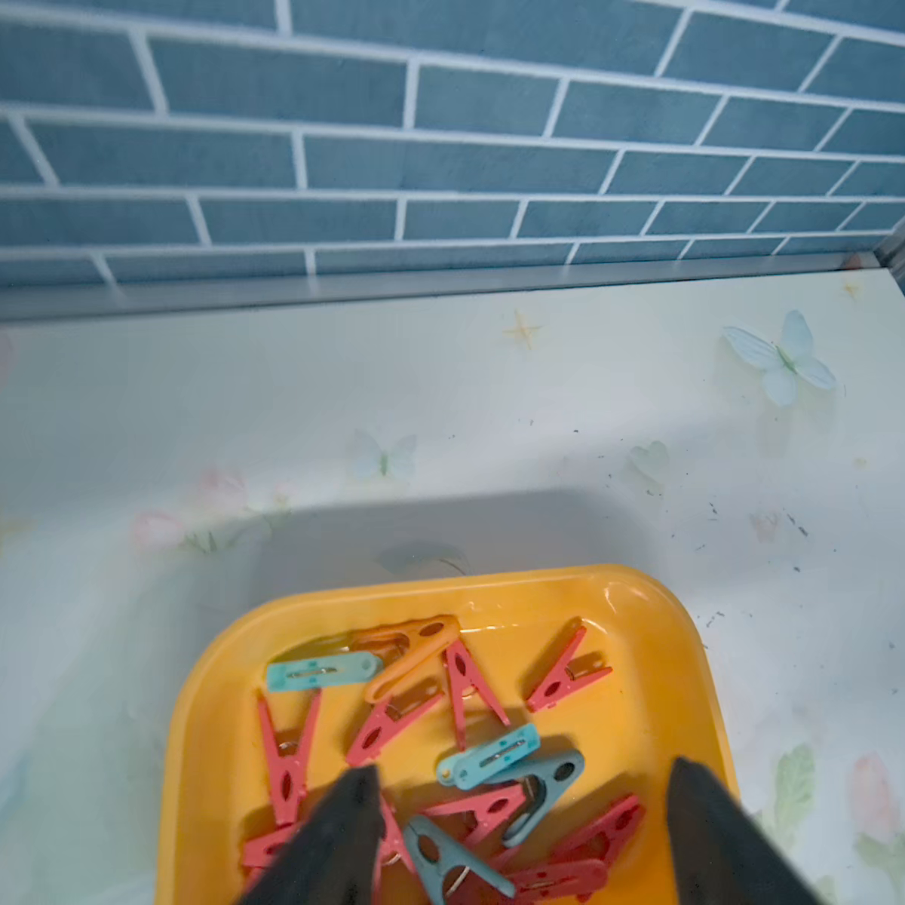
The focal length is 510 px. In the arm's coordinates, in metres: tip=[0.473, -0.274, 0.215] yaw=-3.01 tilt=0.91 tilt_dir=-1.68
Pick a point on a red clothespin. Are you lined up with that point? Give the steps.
Red clothespin: pixel (561, 683)
Going straight down, the gripper lands at: (409, 734)
Error right in the image ≈ 0.084 m
Error up in the image ≈ 0.024 m
Image right, in the arm's axes = (cos(yaw), sin(yaw)) = (cos(-3.01), sin(-3.01)) = (-0.991, -0.131)
Image up, in the arm's axes = (-sin(yaw), cos(yaw)) = (0.131, -0.991)
Move = error right · image right + error up · image up = 0.084 · (-0.991, -0.131) + 0.024 · (0.131, -0.991) = (-0.080, -0.035) m
Goal = tip + move = (0.473, -0.274) + (-0.080, -0.035) = (0.393, -0.309) m
Length of the move = √((-0.080)² + (-0.035)²) = 0.087 m
Lined up (within 0.02 m)? 0.087 ≥ 0.02, so no
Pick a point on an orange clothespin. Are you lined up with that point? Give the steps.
Orange clothespin: pixel (420, 636)
Going straight down, the gripper lands at: (409, 734)
Error right in the image ≈ 0.000 m
Error up in the image ≈ 0.045 m
Image right, in the arm's axes = (cos(yaw), sin(yaw)) = (cos(-3.01), sin(-3.01)) = (-0.991, -0.131)
Image up, in the arm's axes = (-sin(yaw), cos(yaw)) = (0.131, -0.991)
Move = error right · image right + error up · image up = 0.000 · (-0.991, -0.131) + 0.045 · (0.131, -0.991) = (0.006, -0.045) m
Goal = tip + move = (0.473, -0.274) + (0.006, -0.045) = (0.479, -0.319) m
Length of the move = √(0.006² + (-0.045)²) = 0.045 m
Lined up (within 0.02 m)? 0.045 ≥ 0.02, so no
